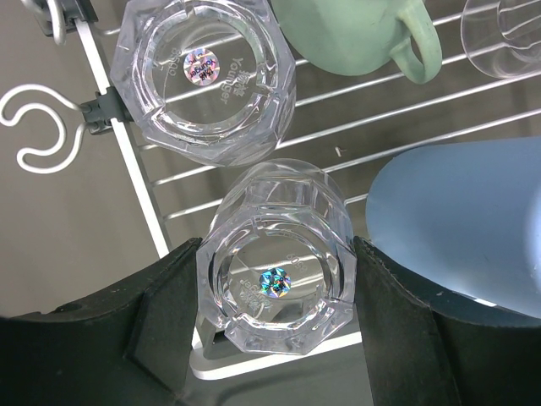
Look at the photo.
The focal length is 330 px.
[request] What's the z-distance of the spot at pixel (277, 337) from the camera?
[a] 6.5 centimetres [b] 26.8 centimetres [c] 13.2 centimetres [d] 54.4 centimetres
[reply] c
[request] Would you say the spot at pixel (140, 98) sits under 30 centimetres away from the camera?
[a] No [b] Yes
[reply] b
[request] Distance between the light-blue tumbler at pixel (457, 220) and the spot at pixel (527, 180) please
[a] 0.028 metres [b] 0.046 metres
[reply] a
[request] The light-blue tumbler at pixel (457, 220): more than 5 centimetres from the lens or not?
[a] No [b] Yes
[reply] b
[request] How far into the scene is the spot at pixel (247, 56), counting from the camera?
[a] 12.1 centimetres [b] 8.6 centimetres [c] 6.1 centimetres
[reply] a
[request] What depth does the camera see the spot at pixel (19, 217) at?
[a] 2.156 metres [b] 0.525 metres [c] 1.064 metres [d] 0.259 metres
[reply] d
